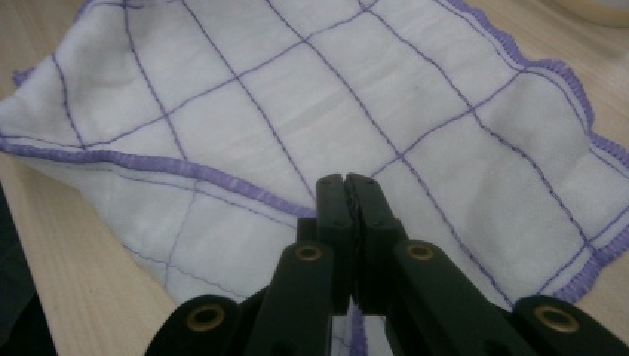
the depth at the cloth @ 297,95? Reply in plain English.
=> From the lens, the cloth @ 297,95 is about 6.9 in away.
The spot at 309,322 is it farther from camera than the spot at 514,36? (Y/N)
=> N
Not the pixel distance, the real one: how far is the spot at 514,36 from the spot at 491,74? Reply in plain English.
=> As the crow flies, the spot at 514,36 to the spot at 491,74 is 1.2 in.
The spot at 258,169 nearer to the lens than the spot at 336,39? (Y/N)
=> Y
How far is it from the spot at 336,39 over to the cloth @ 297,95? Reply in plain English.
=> The cloth @ 297,95 lies at a distance from the spot at 336,39 of about 1.7 in.
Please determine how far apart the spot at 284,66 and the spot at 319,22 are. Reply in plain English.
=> The 3D distance between the spot at 284,66 and the spot at 319,22 comes to 1.5 in.
